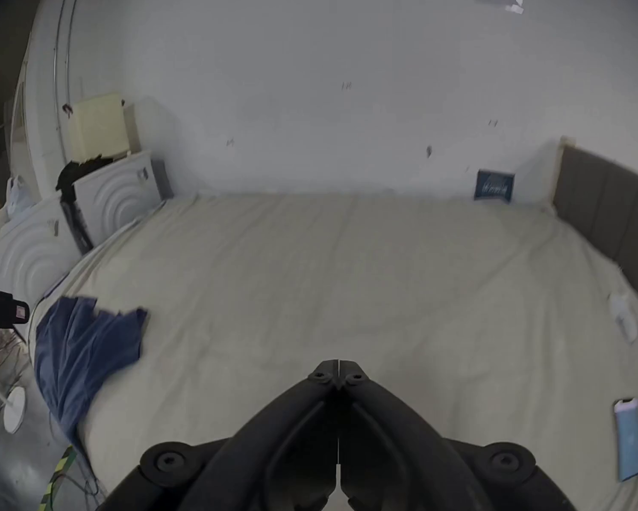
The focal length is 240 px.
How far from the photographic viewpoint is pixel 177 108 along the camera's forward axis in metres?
1.124

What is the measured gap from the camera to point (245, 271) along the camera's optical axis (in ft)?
1.782

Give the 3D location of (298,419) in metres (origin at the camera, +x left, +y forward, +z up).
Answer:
(0.007, 0.066, -0.052)

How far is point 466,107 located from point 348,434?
3.557 feet

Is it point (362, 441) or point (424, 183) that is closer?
point (362, 441)

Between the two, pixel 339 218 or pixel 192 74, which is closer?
pixel 339 218

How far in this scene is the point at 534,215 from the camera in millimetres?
641

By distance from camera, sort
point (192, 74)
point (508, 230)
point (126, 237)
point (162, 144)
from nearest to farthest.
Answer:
point (508, 230) → point (126, 237) → point (192, 74) → point (162, 144)

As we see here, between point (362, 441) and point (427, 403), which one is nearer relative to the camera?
point (362, 441)

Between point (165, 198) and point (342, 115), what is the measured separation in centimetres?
136.6

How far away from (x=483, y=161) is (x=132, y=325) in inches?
50.20

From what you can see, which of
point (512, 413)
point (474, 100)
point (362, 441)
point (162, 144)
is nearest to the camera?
point (362, 441)

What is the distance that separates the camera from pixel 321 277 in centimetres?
49.5

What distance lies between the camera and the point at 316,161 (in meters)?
1.065

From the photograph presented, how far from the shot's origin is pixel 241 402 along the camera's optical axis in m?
0.282

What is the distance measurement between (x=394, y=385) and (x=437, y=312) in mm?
158

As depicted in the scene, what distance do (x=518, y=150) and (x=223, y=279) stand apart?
1169mm

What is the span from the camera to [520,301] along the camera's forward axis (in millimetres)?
346

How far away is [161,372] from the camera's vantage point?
32.4 cm

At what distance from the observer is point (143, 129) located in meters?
1.276

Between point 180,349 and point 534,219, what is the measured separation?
1058 mm

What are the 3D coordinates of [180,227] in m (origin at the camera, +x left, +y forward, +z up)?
(0.533, 0.840, 0.107)

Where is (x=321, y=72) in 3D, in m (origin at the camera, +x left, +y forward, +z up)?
(0.002, 0.837, 0.768)
